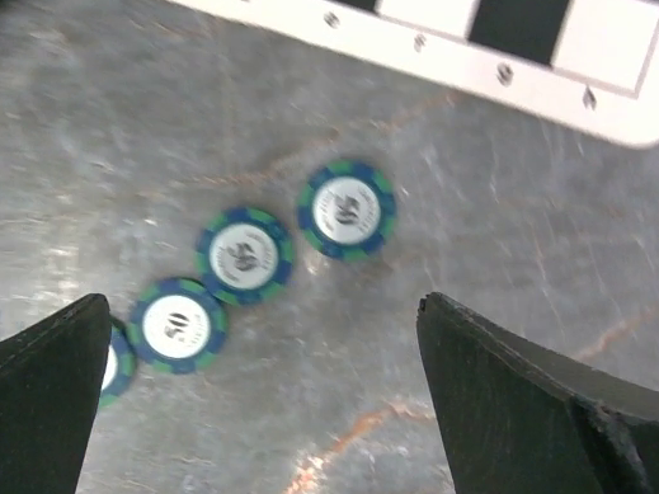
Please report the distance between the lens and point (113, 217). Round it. 0.22 m
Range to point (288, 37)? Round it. 0.22 m
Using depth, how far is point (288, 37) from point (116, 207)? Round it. 0.10 m
